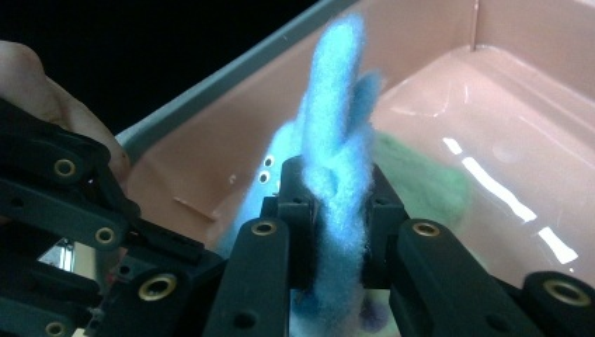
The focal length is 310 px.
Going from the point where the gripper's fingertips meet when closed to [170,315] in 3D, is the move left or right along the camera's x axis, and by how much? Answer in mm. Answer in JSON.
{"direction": "left", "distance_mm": 30}

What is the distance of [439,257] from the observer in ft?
0.20

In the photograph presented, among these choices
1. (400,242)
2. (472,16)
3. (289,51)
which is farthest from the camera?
(472,16)

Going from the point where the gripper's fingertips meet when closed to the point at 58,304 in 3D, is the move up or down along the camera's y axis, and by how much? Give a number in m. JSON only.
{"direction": "down", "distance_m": 0.038}

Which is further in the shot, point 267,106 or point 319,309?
point 267,106

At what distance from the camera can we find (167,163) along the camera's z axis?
19.3cm

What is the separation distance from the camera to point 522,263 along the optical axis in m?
0.15

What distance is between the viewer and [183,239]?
9.9 centimetres

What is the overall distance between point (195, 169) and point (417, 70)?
0.564ft

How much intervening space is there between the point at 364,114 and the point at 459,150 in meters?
0.12

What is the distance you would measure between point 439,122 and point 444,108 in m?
0.01

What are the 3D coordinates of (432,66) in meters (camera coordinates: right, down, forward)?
(0.099, -0.074, 0.219)

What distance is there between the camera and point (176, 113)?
0.18 meters

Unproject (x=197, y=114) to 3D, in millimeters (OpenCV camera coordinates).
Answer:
(-59, -32, 180)

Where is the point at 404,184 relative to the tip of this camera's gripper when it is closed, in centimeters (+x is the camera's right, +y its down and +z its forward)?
(5.7, 0.1, 7.4)

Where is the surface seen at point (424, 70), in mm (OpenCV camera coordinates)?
(93, -71, 220)

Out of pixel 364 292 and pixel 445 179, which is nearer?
pixel 364 292

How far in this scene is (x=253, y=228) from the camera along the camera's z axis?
72mm

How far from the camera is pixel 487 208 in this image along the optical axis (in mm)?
165

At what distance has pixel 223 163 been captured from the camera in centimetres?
21.2

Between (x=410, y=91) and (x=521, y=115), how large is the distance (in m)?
0.07

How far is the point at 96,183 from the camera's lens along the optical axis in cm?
9.2

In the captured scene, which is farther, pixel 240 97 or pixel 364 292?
pixel 240 97

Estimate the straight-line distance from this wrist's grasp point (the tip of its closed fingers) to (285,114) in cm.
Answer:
10.1

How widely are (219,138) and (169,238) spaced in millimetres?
109

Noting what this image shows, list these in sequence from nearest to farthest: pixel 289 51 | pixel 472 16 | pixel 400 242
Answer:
pixel 400 242, pixel 289 51, pixel 472 16

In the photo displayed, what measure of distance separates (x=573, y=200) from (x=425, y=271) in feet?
0.48
